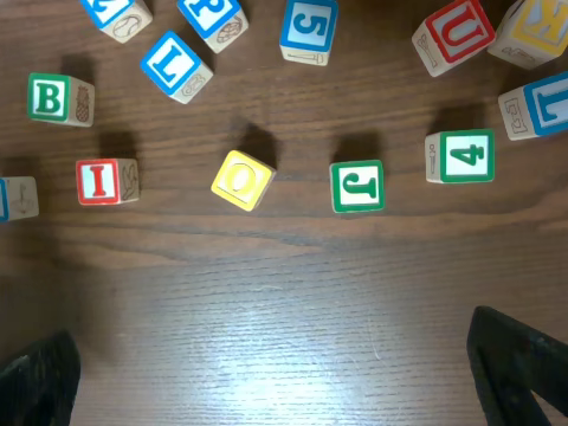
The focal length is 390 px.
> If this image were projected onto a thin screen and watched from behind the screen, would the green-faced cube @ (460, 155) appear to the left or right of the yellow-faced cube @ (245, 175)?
left
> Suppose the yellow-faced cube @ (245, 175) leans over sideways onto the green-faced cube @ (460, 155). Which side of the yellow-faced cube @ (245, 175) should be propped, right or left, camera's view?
right
